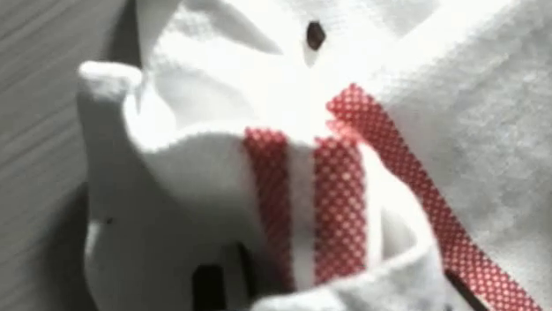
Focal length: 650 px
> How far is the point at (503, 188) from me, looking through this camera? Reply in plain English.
From the lens, the point at (503, 188) is about 0.182 meters away.
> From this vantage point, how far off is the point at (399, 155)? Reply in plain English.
The camera sees the point at (399, 155) at a depth of 0.167 meters.
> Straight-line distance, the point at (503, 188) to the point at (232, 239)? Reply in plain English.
The real-world distance between the point at (503, 188) and the point at (232, 239) is approximately 0.078 meters.
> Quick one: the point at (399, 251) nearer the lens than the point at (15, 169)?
yes
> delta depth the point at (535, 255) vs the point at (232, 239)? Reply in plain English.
From the viewpoint, the point at (535, 255) is farther than the point at (232, 239) by approximately 0.037 meters.
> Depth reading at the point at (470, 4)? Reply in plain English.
Relative to the camera, the point at (470, 4) sits at a depth of 0.167 meters.
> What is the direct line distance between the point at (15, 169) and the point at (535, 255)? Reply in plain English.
Going straight from the point at (15, 169) to the point at (535, 255) covers 0.150 meters.
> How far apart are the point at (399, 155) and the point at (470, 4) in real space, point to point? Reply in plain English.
The estimated distance from the point at (470, 4) to the point at (399, 155) is 0.039 meters.
